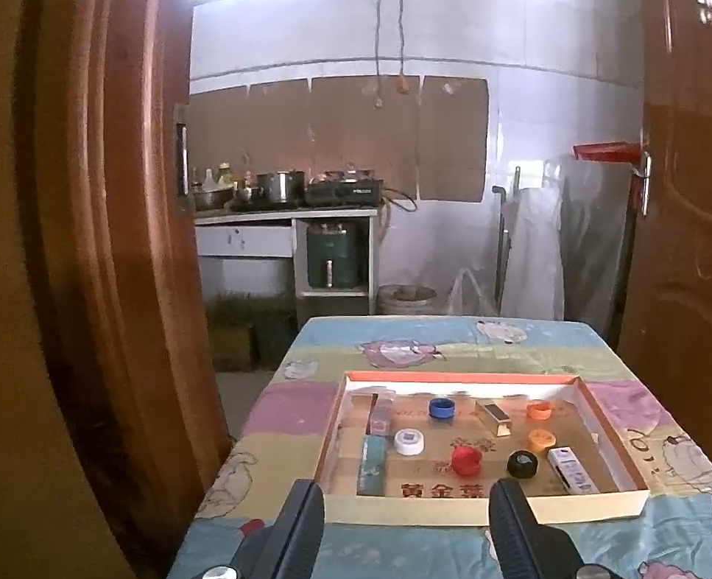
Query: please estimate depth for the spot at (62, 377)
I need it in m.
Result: 0.290 meters
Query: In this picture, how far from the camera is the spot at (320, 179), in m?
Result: 1.885 meters
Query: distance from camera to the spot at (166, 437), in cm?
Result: 35.0 centimeters
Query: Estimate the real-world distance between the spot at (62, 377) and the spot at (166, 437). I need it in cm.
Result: 10.8 centimeters
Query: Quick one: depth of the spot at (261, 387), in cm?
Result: 194.1 centimeters
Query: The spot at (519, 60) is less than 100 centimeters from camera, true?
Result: nope
